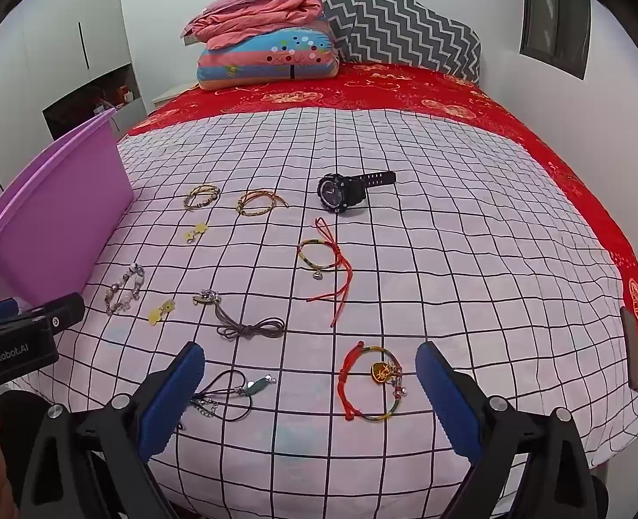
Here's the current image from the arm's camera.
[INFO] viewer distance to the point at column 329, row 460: 17.6cm.
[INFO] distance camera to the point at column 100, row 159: 30.0cm.
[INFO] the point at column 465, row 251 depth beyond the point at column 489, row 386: 12.1cm.
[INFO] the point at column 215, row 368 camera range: 22.6cm.
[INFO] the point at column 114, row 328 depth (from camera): 24.9cm.
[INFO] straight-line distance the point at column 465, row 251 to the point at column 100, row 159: 56.7cm.
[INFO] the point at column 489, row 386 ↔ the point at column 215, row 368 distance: 26.9cm.
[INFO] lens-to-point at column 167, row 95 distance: 146.7cm.
